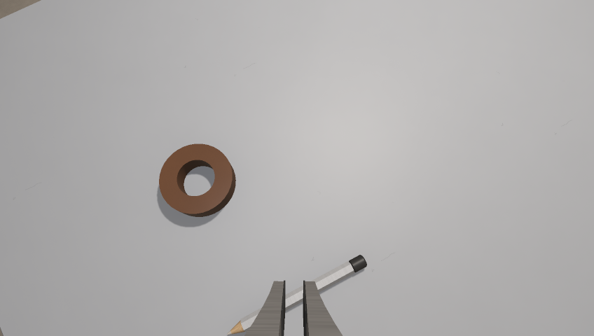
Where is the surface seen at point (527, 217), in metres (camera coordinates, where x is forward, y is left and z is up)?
(0.288, -0.207, -0.044)

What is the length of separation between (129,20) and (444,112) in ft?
1.114

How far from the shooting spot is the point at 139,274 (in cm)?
26.8

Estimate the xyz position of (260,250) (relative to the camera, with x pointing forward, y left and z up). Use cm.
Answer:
(27.5, 3.2, -7.1)

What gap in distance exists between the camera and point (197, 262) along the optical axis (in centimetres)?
27.1

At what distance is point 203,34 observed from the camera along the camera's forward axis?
1.103 feet

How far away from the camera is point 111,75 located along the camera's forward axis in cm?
32.0

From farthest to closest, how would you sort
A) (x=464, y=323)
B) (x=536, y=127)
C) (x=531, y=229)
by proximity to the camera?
(x=536, y=127), (x=531, y=229), (x=464, y=323)

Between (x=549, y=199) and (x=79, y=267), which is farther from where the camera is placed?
(x=549, y=199)

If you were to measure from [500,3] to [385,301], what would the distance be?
0.344m

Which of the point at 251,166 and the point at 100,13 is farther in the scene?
the point at 100,13

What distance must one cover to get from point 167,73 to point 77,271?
19.7 centimetres

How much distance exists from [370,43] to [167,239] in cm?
27.7

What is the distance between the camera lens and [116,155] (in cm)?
29.7

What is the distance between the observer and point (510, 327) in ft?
0.860

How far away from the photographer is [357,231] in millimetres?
282

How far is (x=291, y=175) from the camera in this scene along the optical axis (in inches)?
11.61

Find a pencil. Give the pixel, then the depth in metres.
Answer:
[298, 292], 0.257 metres
